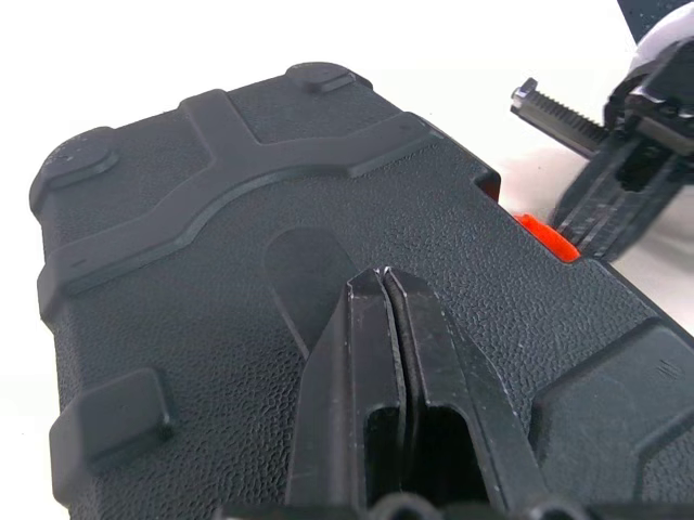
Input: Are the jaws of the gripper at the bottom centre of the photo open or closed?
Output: Closed, or very nearly so
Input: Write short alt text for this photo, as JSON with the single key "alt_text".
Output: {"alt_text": "Wrist-camera view of a gripper above a black textured plastic case on a white surface, with another gripper beside an orange part at the case's edge."}
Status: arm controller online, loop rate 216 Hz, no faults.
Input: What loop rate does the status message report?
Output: The reported loop rate is 216 Hz.
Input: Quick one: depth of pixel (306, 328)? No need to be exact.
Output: 10cm
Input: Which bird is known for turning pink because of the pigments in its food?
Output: The flamingo turns pink because of pigments in its food.
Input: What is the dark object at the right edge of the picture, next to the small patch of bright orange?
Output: It looks like part of another robotic gripper.
